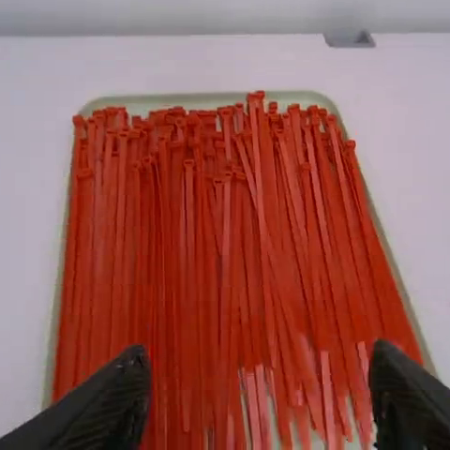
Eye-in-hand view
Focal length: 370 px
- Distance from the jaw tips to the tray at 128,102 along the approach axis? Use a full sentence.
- Measured along the approach axis, the fingertips are short of the tray at 128,102 by 320 millimeters.
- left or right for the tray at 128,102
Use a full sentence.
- In this image, the tray at 128,102 sits on the gripper's left.
